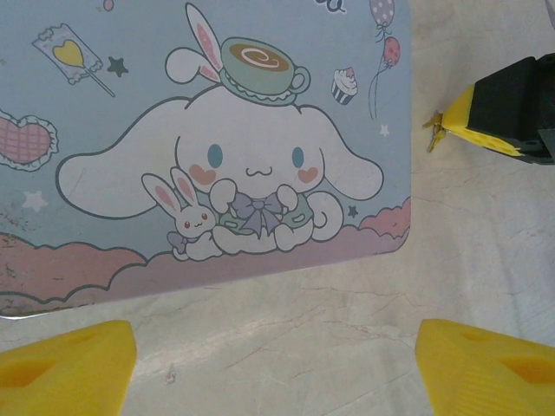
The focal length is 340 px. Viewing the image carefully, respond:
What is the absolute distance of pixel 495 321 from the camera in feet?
1.155

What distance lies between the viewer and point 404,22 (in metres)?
0.160

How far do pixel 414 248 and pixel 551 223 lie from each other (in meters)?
0.245

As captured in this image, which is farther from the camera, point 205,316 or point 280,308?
point 280,308

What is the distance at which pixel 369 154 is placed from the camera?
0.155 metres

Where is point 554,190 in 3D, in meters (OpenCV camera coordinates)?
(0.337, -0.023, 0.403)

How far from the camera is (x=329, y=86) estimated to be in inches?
5.58

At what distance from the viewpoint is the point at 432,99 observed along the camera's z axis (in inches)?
11.31

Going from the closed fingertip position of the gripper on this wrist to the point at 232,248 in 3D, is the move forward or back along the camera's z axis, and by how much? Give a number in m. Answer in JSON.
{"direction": "forward", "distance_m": 0.031}

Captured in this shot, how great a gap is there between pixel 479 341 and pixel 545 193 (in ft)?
1.381

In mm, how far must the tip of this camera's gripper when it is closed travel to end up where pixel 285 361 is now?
150

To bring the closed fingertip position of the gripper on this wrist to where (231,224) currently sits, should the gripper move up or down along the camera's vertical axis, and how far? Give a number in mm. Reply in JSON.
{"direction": "up", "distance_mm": 30}

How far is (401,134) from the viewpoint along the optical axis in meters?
0.164

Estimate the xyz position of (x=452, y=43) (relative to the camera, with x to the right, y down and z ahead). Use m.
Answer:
(0.159, -0.146, 0.298)

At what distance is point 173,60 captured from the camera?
0.111 metres

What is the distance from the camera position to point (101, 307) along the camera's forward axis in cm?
17.1

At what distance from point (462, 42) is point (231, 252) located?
1.013 feet

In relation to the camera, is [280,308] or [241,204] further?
[280,308]

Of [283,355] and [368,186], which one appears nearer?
[368,186]

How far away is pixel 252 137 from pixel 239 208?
0.027m

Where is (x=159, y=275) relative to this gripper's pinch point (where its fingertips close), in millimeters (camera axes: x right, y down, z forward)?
(-38, -14, 19)

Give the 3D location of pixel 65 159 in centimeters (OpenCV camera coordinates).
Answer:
(-6.0, -1.4, 9.7)

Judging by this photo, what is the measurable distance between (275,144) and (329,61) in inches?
1.75

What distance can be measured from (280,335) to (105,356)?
159 millimetres

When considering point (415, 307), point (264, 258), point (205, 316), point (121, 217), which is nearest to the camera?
point (121, 217)

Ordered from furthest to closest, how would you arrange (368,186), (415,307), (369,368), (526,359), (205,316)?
(415,307), (369,368), (205,316), (368,186), (526,359)

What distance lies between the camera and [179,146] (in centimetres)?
11.3
